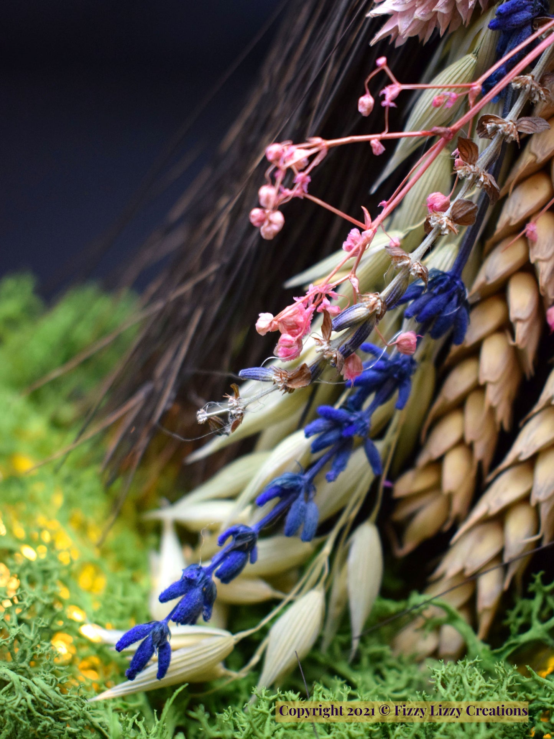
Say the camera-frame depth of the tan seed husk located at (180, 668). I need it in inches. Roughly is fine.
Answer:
About 5 inches.
